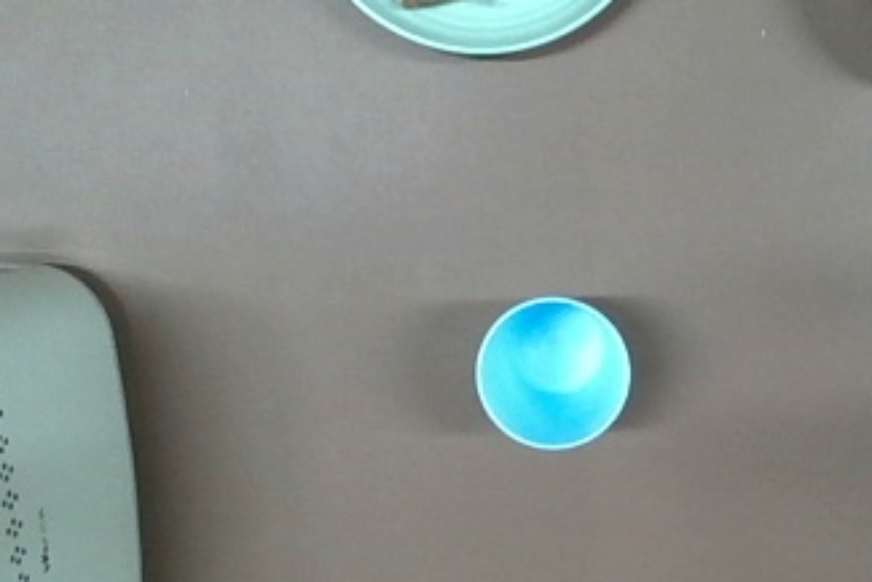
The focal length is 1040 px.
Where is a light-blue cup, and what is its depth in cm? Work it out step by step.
Location: (551, 363)
Opposite edges: (476, 374), (629, 374)
Apparent size = 629 - 476 = 153 px
Actual size ≈ 8.2 cm
Depth = focal length · actual size / apparent size = 1040 · 8.2 / 153 = 55.7 cm
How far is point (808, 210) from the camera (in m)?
0.586
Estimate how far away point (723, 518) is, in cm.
61.6
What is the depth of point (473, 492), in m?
0.619
